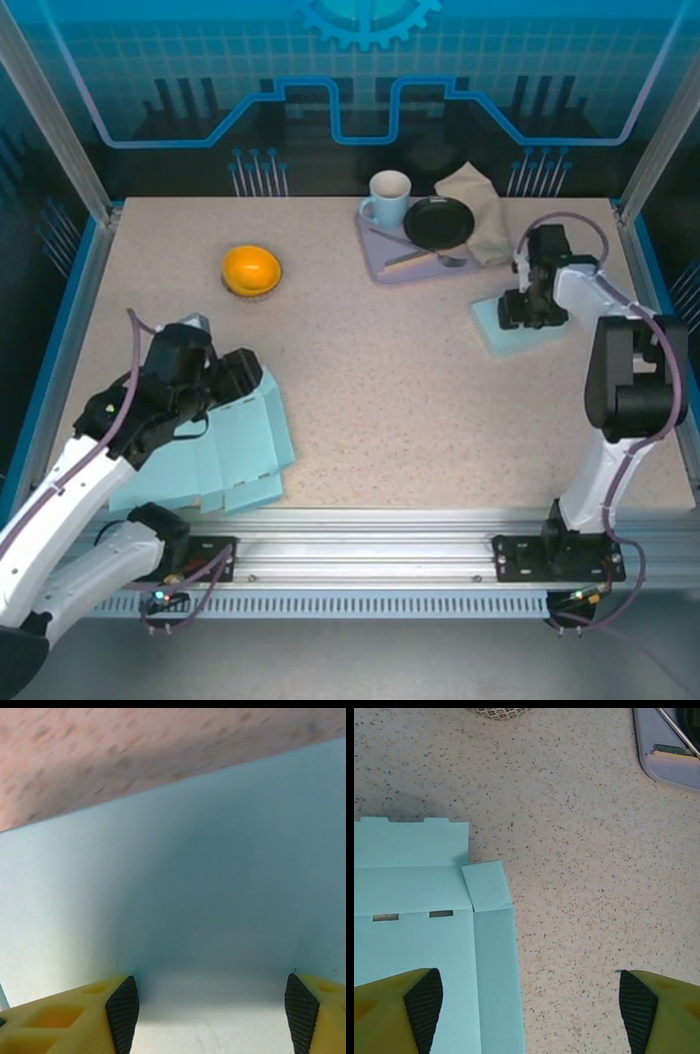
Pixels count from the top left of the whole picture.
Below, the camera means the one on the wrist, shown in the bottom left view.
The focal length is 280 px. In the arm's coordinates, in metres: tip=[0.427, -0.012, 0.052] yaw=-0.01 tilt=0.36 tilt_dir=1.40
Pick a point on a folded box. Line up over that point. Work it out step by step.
Folded box: at (206, 873)
Where the gripper would land: (210, 984)
Gap right in the image ≈ 0.000 m
Gap up in the image ≈ 0.038 m
Image right, in the arm's axes = (cos(yaw), sin(yaw)) = (cos(-0.01), sin(-0.01)) = (1.000, -0.010)
Image up, in the arm's axes = (-sin(yaw), cos(yaw)) = (0.010, 1.000)
Move = gap right × image right + gap up × image up = 0.000 × (1.000, -0.010) + 0.038 × (0.010, 1.000) = (0.000, 0.038) m
Target = tip + move = (0.427, -0.012) + (0.000, 0.038) = (0.427, 0.026) m
Length of the move = √(0.000² + 0.038²) = 0.038 m
Lined up before moving (within 0.02 m)? 0.038 ≥ 0.02, so no
